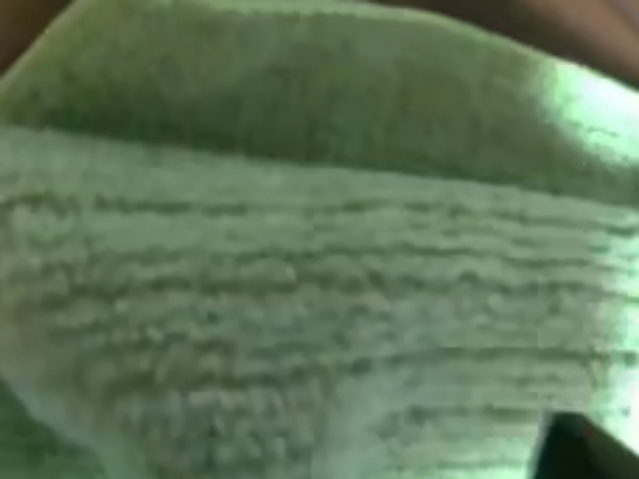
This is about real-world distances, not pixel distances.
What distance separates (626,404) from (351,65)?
0.075m

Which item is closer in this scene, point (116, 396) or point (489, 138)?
point (116, 396)

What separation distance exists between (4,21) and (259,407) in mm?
56

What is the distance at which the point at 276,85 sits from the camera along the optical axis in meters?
0.118

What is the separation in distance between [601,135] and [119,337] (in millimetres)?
88

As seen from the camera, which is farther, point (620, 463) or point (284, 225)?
point (284, 225)

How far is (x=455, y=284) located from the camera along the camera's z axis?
129mm

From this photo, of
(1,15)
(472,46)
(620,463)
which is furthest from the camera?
(472,46)

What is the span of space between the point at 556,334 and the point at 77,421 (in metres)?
0.076

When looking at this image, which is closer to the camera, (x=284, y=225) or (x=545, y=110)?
(x=284, y=225)

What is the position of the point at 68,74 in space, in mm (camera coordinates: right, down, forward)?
(-31, -20, 108)

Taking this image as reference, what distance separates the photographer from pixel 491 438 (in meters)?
0.140

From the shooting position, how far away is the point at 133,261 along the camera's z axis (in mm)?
101

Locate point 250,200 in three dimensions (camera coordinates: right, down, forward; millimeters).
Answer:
(-9, -5, 111)

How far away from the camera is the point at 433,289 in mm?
127

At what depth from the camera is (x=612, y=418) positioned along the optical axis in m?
0.156

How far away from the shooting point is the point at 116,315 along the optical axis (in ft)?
0.326

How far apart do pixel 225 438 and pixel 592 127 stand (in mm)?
79

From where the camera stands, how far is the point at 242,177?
0.112 m

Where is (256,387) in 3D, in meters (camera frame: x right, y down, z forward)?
(-0.008, 0.017, 0.110)

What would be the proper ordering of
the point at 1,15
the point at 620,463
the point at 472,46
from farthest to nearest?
the point at 472,46, the point at 1,15, the point at 620,463

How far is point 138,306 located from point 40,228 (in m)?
0.014

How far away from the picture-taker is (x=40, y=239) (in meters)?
0.094
